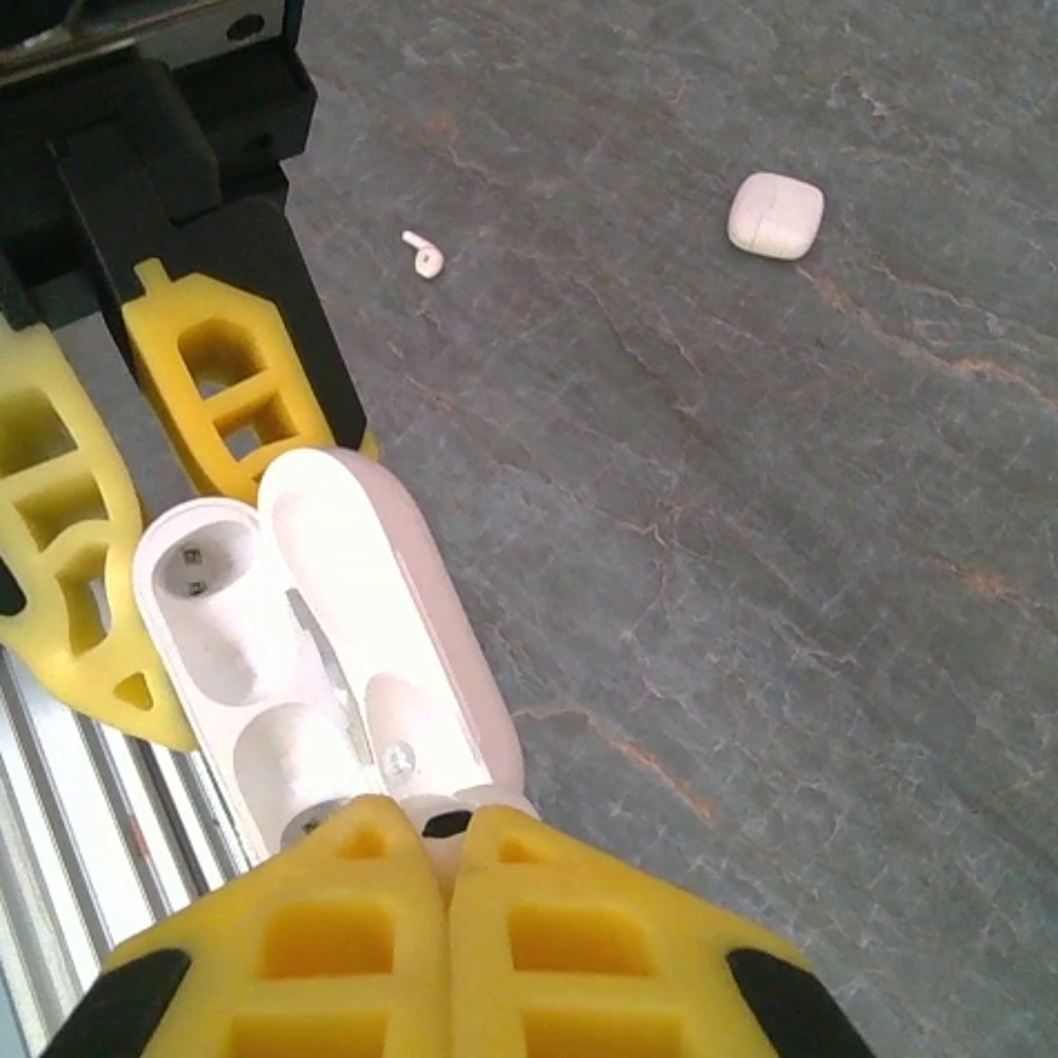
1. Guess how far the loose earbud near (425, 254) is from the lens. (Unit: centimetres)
About 47.4 cm
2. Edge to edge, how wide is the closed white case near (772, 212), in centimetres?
About 4.5 cm
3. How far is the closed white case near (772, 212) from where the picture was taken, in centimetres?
About 44.6 cm
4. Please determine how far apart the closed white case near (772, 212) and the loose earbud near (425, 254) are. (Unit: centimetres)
About 18.2 cm
